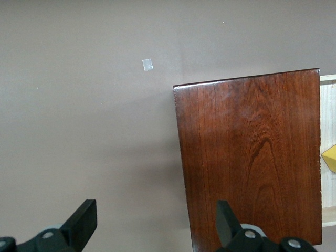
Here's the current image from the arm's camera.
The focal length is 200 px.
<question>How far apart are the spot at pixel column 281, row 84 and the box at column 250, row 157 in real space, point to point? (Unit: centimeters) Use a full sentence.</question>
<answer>The real-world distance between the spot at pixel column 281, row 84 and the box at column 250, row 157 is approximately 14.0 centimeters.</answer>
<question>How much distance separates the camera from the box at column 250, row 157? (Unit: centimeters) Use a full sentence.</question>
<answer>The distance from the camera to the box at column 250, row 157 is 37.3 centimeters.</answer>
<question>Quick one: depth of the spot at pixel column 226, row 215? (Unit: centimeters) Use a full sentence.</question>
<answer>Seen from the camera, the spot at pixel column 226, row 215 lies at a depth of 12.4 centimeters.</answer>
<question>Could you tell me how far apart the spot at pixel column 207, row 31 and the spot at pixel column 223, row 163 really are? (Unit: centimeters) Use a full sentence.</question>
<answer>The 3D distance between the spot at pixel column 207, row 31 and the spot at pixel column 223, row 163 comes to 36.4 centimeters.</answer>
